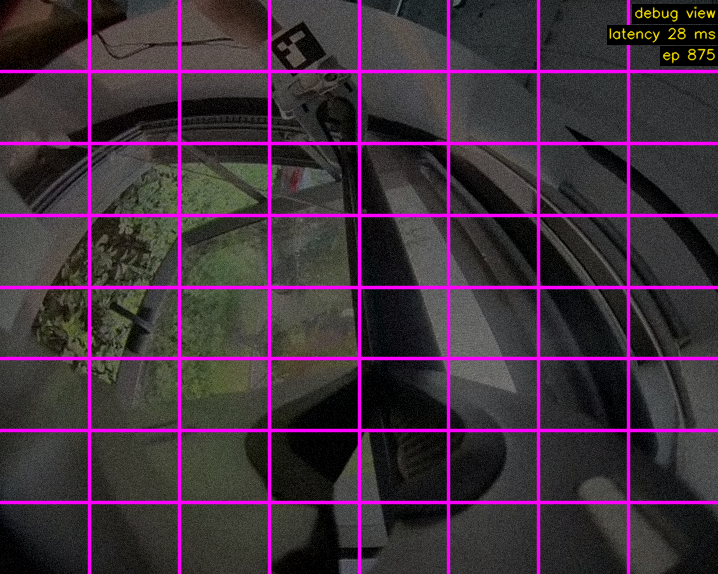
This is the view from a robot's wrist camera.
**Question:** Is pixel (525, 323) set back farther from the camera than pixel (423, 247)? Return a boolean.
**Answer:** False

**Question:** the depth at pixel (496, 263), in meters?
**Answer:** 0.25 m.

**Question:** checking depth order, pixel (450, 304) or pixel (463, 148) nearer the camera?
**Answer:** Pixel (450, 304).

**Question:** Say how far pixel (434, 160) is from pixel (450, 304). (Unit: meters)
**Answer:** 0.35 m.

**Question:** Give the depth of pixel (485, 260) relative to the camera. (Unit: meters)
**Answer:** 0.26 m.

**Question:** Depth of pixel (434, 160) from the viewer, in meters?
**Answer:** 0.40 m.

